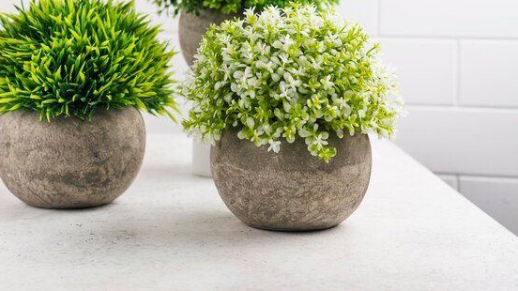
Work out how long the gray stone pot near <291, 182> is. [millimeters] 89 millimeters
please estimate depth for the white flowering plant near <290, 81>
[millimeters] 541 millimeters
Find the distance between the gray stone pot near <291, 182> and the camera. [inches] 21.7 inches
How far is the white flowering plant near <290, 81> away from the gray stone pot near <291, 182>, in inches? 2.3 inches
